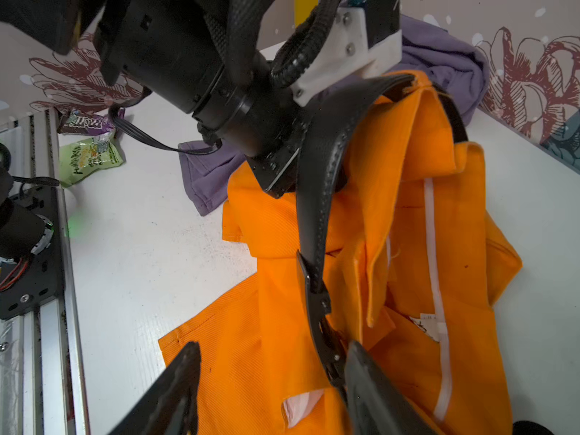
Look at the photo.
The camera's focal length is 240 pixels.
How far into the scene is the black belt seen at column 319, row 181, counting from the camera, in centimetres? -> 12.9 centimetres
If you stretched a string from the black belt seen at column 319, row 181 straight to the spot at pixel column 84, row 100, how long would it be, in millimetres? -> 643 millimetres
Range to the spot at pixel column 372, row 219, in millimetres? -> 144 millimetres
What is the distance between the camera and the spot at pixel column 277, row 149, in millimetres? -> 176 millimetres
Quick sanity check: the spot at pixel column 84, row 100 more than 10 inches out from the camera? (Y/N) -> Y
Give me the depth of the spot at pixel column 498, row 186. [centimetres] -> 38.7 centimetres
